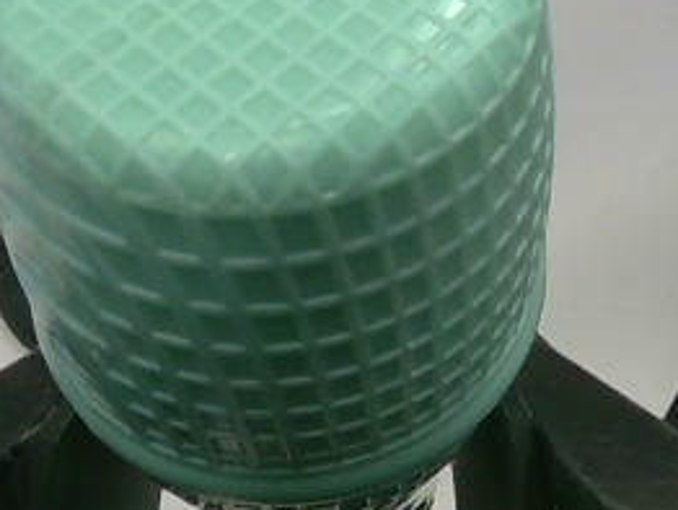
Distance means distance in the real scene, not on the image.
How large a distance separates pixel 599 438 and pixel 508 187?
2.8 cm

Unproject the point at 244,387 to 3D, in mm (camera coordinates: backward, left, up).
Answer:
(-71, 6, -9)

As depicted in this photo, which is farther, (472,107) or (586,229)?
(586,229)

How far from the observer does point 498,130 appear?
63 millimetres

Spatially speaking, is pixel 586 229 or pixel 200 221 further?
pixel 586 229

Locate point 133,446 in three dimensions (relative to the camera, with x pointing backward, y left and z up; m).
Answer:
(-0.085, 0.017, -0.015)

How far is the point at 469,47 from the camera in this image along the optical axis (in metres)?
0.060

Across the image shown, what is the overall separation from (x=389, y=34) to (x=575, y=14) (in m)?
0.643

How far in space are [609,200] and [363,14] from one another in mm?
558

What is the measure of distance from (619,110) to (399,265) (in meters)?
0.602

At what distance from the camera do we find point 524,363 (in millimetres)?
97

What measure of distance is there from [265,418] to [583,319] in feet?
1.618

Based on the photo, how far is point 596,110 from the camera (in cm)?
62.8

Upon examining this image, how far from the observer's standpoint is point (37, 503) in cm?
8.7

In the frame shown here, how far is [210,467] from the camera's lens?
82 mm

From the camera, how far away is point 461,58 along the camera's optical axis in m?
0.060

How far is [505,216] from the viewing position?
6.9 cm

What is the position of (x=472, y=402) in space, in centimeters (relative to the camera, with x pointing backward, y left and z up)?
(-8.6, -1.1, -1.2)

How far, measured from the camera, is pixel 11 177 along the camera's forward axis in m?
0.064
